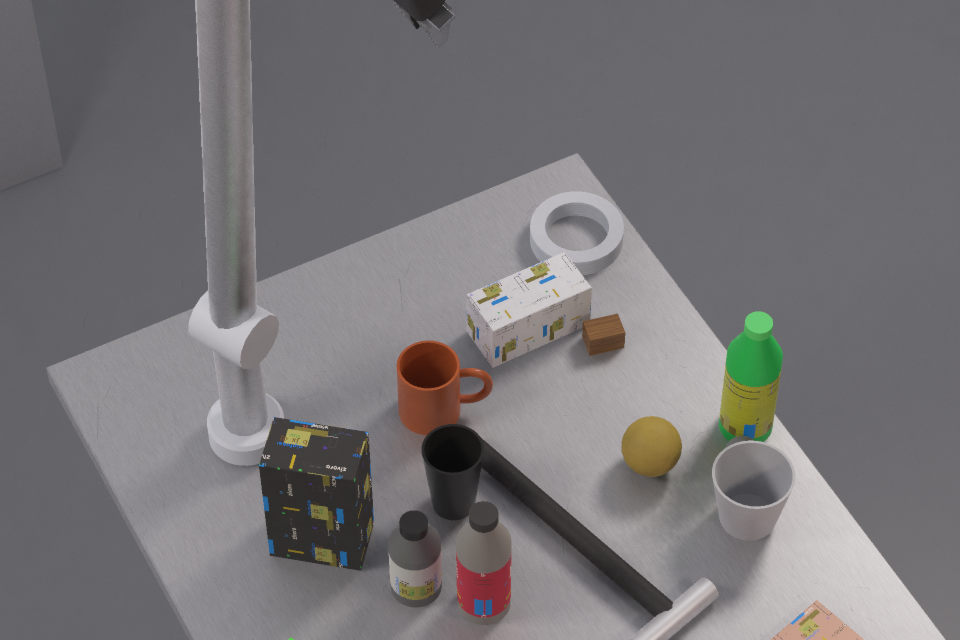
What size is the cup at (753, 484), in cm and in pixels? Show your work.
Physical span ≈ 10.6 cm
Endpoints: (753, 441), (753, 539)
Span in the image = 539 − 441 = 98 px
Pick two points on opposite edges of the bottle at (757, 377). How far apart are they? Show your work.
Physical span ≈ 6.0 cm
Endpoints: (724, 373), (779, 380)
Span in the image = √((779 − 724)² + (380 − 373)²) = 55 px
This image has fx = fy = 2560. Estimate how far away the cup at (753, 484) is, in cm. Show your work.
Distance from the camera = focal length × physical span ÷ span in the image = 2560 × 10.6 ÷ 98 = 276.9 cm
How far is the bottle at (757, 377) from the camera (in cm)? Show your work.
Distance from the camera = focal length × physical span ÷ span in the image = 2560 × 6.0 ÷ 55 = 279.3 cm
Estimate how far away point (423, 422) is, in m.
2.847
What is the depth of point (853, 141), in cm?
422.3
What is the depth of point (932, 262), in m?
4.060
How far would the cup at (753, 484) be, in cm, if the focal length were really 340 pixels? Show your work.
Distance from the camera = focal length × physical span ÷ span in the image = 340 × 10.6 ÷ 98 = 36.8 cm
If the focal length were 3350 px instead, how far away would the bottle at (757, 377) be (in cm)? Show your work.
Distance from the camera = focal length × physical span ÷ span in the image = 3350 × 6.0 ÷ 55 = 365.5 cm
